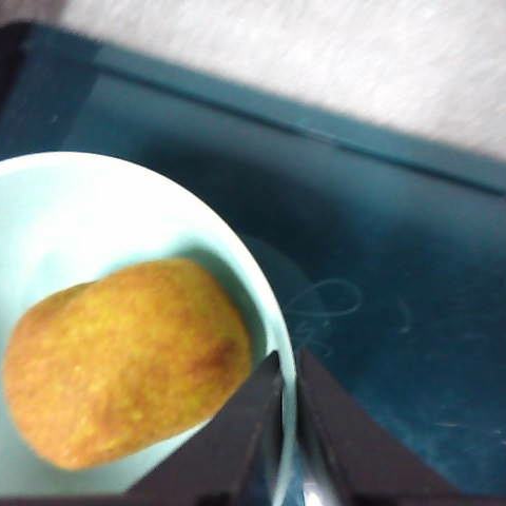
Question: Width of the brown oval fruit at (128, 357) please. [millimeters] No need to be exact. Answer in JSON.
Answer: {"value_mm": 45}

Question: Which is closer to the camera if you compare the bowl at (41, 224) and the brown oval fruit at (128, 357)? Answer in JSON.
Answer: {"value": "brown oval fruit"}

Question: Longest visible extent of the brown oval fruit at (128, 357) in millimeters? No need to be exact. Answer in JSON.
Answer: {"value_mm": 64}

